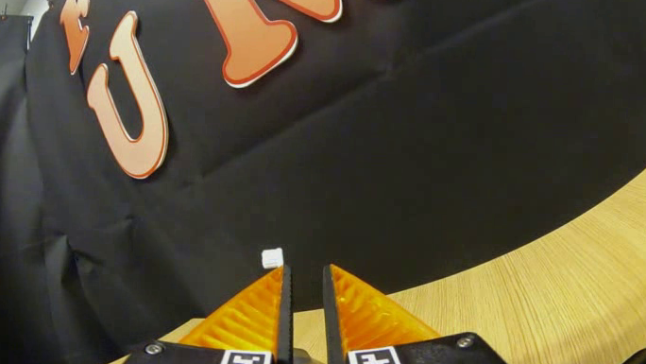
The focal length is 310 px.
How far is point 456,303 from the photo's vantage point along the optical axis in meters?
0.29

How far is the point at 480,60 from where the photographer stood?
24.1 centimetres

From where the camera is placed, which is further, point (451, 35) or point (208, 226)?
point (208, 226)

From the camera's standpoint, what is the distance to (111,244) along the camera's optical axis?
57.2cm

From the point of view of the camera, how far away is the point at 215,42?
329 mm

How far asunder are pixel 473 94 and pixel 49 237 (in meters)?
1.05

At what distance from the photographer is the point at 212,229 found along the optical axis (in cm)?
43.6

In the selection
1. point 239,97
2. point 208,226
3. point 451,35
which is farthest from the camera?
point 208,226

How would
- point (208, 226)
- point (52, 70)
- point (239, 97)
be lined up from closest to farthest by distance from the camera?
1. point (239, 97)
2. point (208, 226)
3. point (52, 70)

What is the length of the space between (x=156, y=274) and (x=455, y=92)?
63.0cm

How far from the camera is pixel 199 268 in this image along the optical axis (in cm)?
47.8

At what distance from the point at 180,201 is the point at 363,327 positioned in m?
0.42

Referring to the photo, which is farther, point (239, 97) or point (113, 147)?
point (113, 147)

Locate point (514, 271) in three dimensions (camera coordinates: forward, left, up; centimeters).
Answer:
(27.9, -21.4, -12.3)

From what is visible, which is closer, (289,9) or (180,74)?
(289,9)

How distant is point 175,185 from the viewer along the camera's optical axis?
1.442 feet

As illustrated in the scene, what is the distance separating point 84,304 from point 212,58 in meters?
0.86

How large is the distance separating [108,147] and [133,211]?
0.15 metres

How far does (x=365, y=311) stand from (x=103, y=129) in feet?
2.00

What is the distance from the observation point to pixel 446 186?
0.30m

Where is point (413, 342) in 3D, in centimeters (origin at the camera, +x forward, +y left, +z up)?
(7.8, -2.8, -5.7)

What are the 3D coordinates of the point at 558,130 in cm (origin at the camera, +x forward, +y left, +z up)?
(23.6, -24.2, 4.6)

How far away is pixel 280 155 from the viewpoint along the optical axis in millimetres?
351
